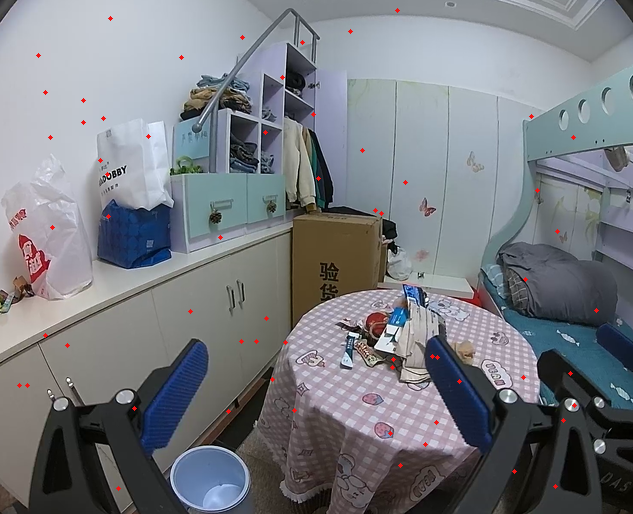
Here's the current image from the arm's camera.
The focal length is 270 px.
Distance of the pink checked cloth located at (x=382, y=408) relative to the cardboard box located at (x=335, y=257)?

approx. 107.1 cm

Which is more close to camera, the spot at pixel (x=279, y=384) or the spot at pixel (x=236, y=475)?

the spot at pixel (x=279, y=384)

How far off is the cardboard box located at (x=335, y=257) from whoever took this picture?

approx. 139.4 cm

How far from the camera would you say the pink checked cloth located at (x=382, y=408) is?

approx. 34.7 cm

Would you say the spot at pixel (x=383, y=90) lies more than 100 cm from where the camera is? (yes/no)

yes

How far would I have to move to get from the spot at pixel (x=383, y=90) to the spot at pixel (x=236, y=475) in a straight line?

approx. 243.2 cm

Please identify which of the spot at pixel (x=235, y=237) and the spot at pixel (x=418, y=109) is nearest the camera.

the spot at pixel (x=235, y=237)

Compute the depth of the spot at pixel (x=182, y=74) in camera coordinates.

approx. 102.6 cm

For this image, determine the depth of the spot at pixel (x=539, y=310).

approx. 104.3 cm

